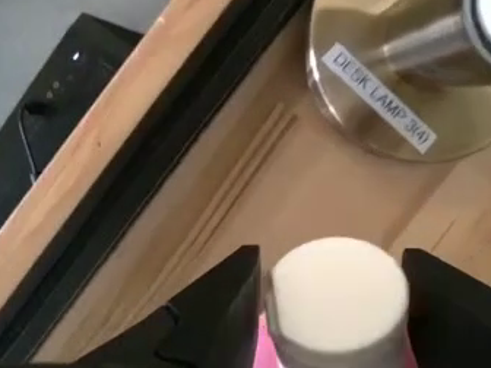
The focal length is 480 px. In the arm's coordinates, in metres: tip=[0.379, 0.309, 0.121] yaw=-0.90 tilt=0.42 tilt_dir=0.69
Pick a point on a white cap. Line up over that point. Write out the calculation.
White cap: pixel (338, 301)
Where the gripper would land: (334, 277)
Gap right in the picture ≈ -0.001 m
Gap up in the picture ≈ -0.002 m
Picture right, in the arm's axes = (cos(yaw), sin(yaw)) = (cos(-0.90), sin(-0.90)) = (0.622, -0.783)
Picture up, in the arm's axes = (-sin(yaw), cos(yaw)) = (0.783, 0.622)
Move = gap right * picture right + gap up * picture up = -0.001 * (0.622, -0.783) + (-0.002) * (0.783, 0.622) = (-0.002, 0.000) m
New position = tip + move = (0.379, 0.309) + (-0.002, 0.000) = (0.377, 0.309) m
Distance to move = sqrt((-0.002)^2 + 0.000^2) = 0.002 m
Lined up before the move (within 0.02 m)? 0.002 < 0.02, so yes
